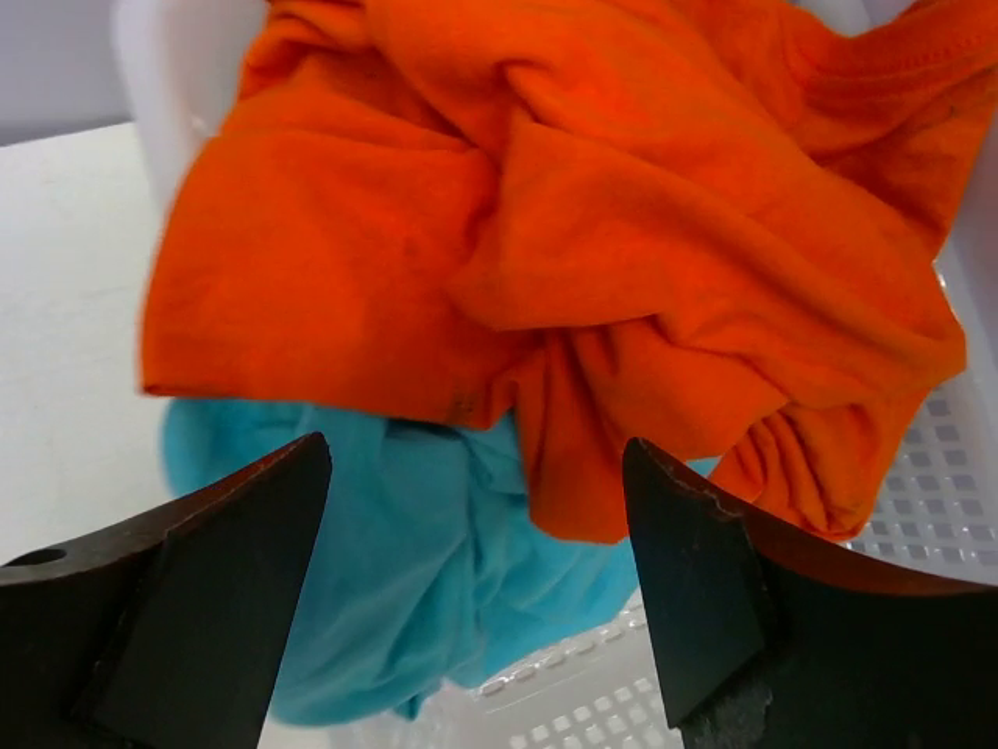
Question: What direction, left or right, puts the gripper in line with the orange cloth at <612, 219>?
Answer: right

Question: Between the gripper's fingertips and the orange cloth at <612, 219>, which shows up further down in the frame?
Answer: the gripper's fingertips

